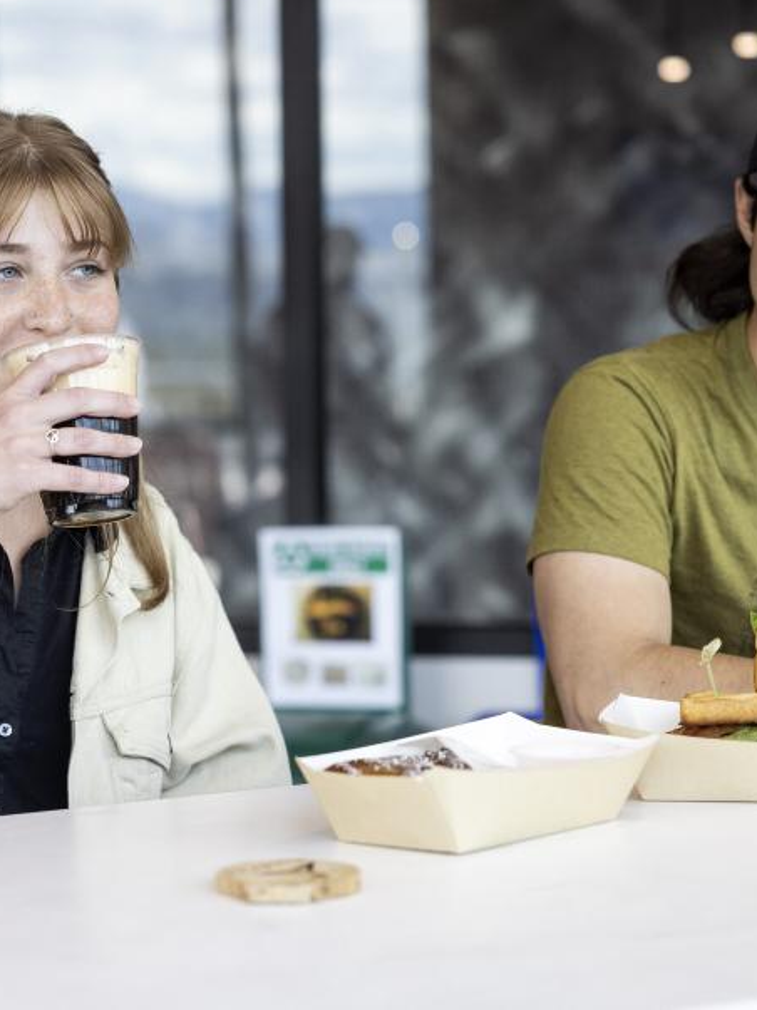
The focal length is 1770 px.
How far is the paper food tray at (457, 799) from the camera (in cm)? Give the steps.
Edge pixels: (320, 810), (656, 738)
Physical size ~ 26.3 cm
Size in the image = sqrt((656 - 320)**2 + (810 - 738)**2) = 344 px
Distance from the camera = focal length * physical size / size in the image = 1770 * 26.3 / 344 = 135.3 cm
